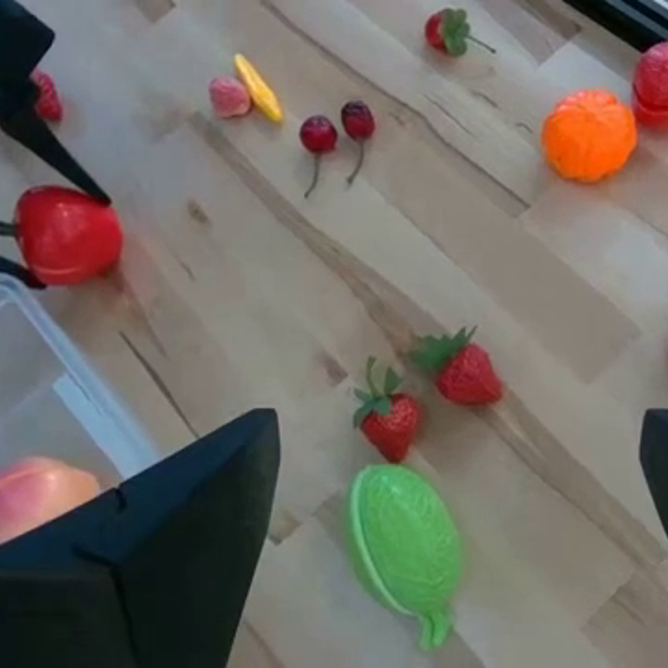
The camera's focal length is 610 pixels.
(1) Check whether the width of the orange at (590, 128) is under 9 cm.
Solution: Yes
(2) what is distance of the orange at (590, 128) to the camera
Measure in cm. Round it.
Solution: 33
(3) Say the depth of the lime-green oval fruit. Measure in cm. Round it.
Solution: 27
